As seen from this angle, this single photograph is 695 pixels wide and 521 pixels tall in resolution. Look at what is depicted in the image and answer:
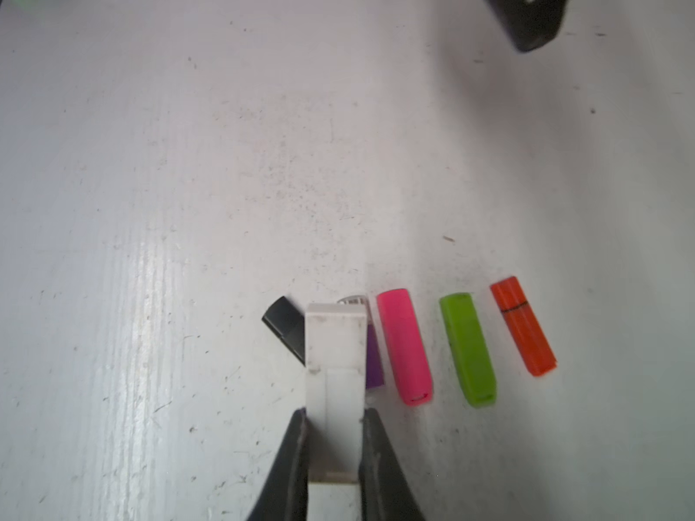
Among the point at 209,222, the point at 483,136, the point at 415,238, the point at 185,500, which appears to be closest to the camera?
the point at 185,500

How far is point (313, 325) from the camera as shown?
87 mm

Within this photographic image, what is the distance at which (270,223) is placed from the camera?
175 millimetres

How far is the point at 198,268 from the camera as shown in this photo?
0.160 m

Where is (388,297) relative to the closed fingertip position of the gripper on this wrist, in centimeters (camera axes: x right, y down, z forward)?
(2.7, -3.0, 7.4)

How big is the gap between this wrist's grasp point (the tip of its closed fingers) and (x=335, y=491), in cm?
7.6

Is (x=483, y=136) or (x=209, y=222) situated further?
(x=483, y=136)

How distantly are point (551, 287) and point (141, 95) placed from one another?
294 mm

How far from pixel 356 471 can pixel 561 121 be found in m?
0.292

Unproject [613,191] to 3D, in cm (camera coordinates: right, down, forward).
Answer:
(21.1, -5.1, 24.3)

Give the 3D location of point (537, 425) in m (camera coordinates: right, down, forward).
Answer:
(0.111, 0.090, 0.178)

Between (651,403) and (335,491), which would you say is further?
(651,403)

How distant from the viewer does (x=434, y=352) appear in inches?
6.91

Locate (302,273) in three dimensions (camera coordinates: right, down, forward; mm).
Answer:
(-27, 7, 172)

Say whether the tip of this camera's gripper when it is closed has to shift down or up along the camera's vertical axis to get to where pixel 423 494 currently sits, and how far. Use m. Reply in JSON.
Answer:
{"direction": "down", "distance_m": 0.063}

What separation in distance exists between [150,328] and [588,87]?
0.385 m

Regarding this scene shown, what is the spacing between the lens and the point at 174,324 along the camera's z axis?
150 mm

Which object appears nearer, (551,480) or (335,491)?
(335,491)

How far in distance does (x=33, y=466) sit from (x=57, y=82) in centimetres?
19.7

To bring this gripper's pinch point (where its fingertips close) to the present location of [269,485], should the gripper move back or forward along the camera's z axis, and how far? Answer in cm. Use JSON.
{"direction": "back", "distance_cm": 3.1}

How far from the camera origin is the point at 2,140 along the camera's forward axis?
0.155 m

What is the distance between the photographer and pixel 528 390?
18.2 cm

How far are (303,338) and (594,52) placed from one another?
1.200ft

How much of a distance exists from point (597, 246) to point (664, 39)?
10.59 inches

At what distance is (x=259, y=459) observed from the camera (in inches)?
5.60

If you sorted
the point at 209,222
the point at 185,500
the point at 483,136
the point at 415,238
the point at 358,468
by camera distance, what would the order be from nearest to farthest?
the point at 358,468 → the point at 185,500 → the point at 209,222 → the point at 415,238 → the point at 483,136

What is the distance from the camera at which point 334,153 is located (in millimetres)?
198
